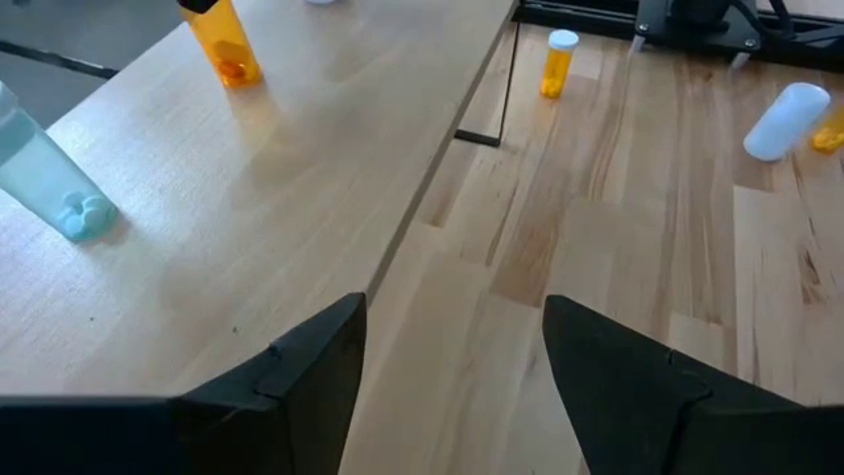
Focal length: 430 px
Is the statement 'the orange bottle located at x=241, y=65 is to the left of the gripper, as the camera sees it' false or true?

true

After rotating the image 360 degrees, does the orange bottle located at x=241, y=65 appear to the left of the white bottle located at x=798, y=107?

yes

First claim: the orange bottle located at x=241, y=65 is nearer the camera than the white bottle located at x=798, y=107. Second claim: the white bottle located at x=798, y=107 is nearer the camera than the orange bottle located at x=241, y=65. Which is false, the first claim or the second claim?

the second claim

